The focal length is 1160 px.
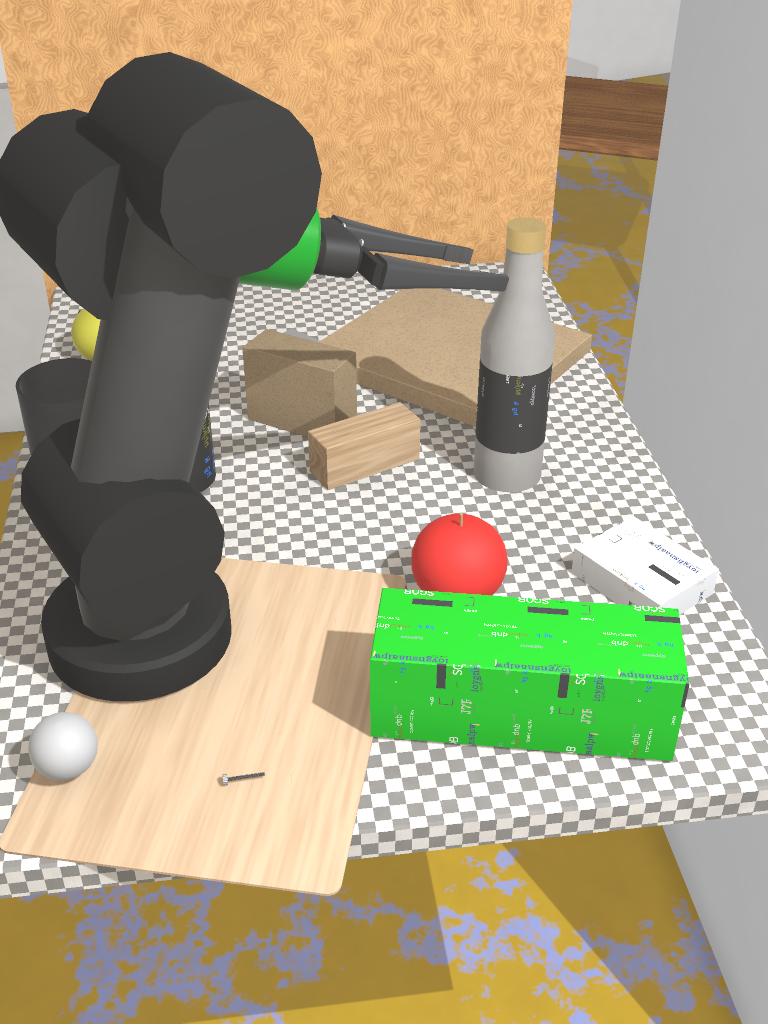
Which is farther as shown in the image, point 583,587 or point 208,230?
point 583,587

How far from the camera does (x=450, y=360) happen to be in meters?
1.152

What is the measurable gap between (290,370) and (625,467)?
312mm

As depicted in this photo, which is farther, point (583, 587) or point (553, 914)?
point (553, 914)

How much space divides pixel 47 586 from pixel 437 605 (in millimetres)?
324

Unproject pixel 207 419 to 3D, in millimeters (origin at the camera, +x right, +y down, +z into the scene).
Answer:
(-148, -77, 972)

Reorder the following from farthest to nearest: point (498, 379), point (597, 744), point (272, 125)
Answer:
1. point (498, 379)
2. point (597, 744)
3. point (272, 125)

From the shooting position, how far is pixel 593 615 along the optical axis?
0.766 meters

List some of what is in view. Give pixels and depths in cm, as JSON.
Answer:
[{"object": "bottle", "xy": [515, 368], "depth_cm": 93.3}]

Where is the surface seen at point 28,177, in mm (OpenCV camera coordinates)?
(-213, -200, 695)

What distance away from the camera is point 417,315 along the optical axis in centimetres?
123.0

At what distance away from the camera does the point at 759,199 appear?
43.45 inches

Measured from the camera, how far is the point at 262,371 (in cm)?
105.8

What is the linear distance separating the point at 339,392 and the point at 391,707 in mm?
370

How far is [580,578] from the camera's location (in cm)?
91.0

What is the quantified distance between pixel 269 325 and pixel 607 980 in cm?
84.5

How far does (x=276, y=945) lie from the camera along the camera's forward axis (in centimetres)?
138.6

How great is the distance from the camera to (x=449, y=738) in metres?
0.767
